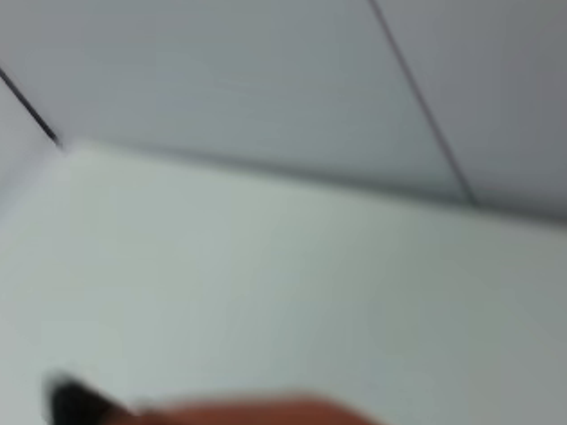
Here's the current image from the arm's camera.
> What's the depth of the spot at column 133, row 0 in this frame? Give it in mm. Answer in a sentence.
In this image, the depth of the spot at column 133, row 0 is roughly 655 millimetres.
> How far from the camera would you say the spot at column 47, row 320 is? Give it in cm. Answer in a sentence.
Measured from the camera, the spot at column 47, row 320 is 72.2 centimetres away.
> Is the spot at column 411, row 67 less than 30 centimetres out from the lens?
no
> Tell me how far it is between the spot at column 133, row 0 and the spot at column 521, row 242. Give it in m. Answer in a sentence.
The straight-line distance between the spot at column 133, row 0 and the spot at column 521, row 242 is 0.272 metres.
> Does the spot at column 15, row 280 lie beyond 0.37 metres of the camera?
yes
